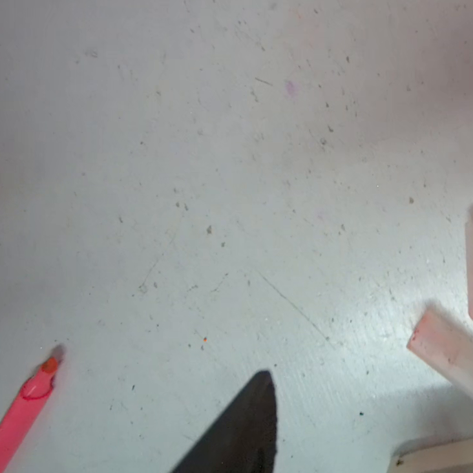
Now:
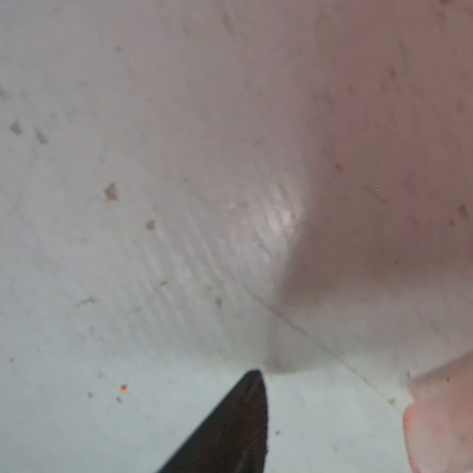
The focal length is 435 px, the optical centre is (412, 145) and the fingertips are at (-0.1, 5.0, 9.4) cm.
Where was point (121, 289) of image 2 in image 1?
[209, 279]
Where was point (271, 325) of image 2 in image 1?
[271, 294]
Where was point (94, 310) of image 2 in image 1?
[196, 292]
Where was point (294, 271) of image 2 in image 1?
[279, 263]
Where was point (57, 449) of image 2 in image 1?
[169, 387]
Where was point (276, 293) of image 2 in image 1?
[272, 275]
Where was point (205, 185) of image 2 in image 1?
[245, 223]
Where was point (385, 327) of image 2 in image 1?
[319, 292]
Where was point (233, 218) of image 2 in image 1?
[255, 238]
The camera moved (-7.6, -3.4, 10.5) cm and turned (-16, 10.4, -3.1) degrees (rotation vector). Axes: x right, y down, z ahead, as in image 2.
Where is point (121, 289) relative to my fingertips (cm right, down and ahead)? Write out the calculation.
Same point in image 1: (209, 279)
Lens distortion: small, but non-square pixels can throw off triangulation
Depth ≈ 9.7 cm
Right of the camera ≈ -6.5 cm
Down from the camera ≈ 3.0 cm
From the fingertips = (right, down, depth) − fingertips = (-6.5, 3.0, 9.7) − (-0.1, 5.0, 9.4) = (-6.4, -2.0, 0.3) cm
If I closed now, would that point be between the fingertips? no
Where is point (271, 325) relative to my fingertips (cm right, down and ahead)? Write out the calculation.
Same point in image 1: (271, 294)
Lens distortion: small
With the camera's turn undone = (271, 294) rotated by (16, -10.4, 3.1) degrees = (182, 163)
Parallax in y = 163 − 325 = -162 px
Pixels from centre = 163 − 145 = 18 px
Depth = (focal length × move down − pixels from centre × move ahead) / parallax = (435 × (-3.4) − 18 × 10.5) / (-162) = (-1479 − 189) / (-162) = -1668 / (-162) = 10.3 cm
Right of the camera ≈ -3.3 cm
Down from the camera ≈ 4.0 cm
From the fingertips = (right, down, depth) − fingertips = (-3.3, 4.0, 10.3) − (-0.1, 5.0, 9.4) = (-3.2, -1.0, 0.9) cm
If I closed now, would that point be between the fingertips? maybe
